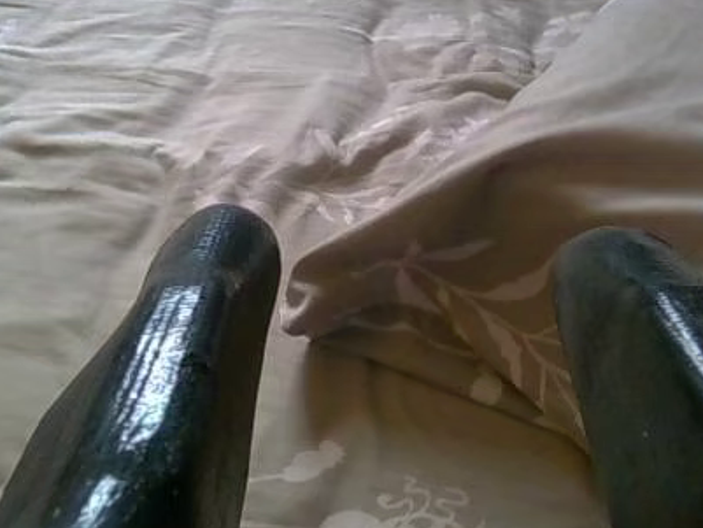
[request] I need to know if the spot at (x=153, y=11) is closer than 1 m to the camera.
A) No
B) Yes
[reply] B
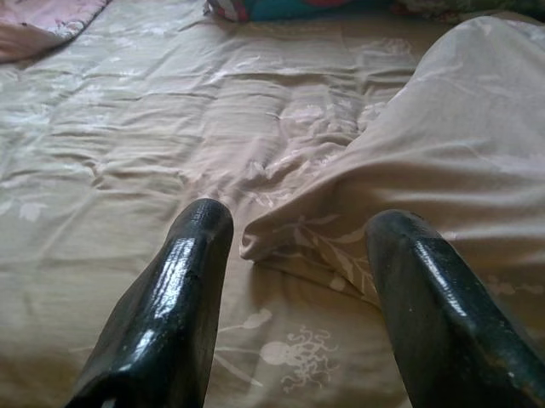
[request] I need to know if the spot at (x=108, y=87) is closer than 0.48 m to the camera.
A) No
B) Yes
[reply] A
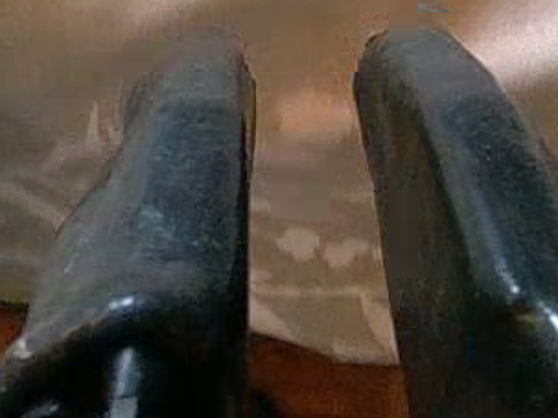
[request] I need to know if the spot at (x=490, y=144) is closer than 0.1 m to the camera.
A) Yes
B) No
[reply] A
